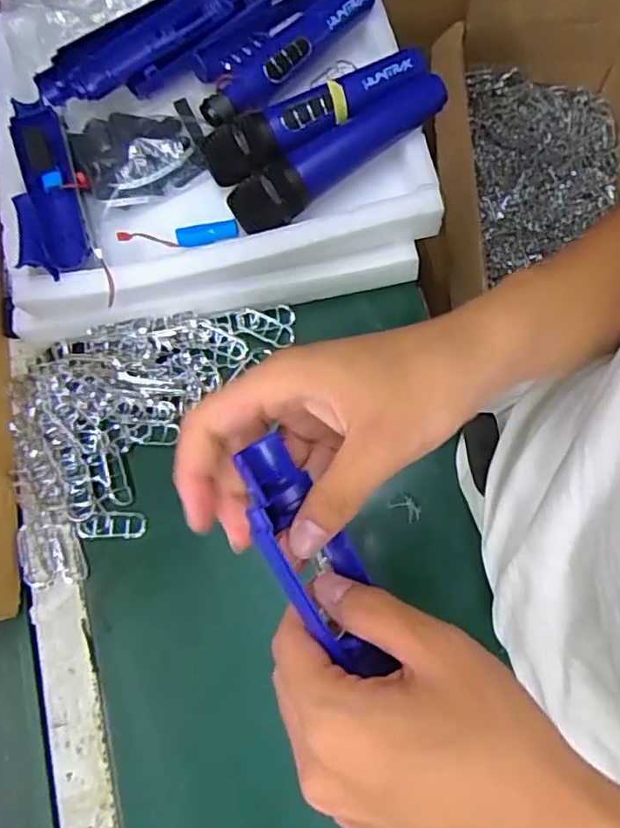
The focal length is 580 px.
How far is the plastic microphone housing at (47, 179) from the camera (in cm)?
47.4
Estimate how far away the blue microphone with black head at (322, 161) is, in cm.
48.6
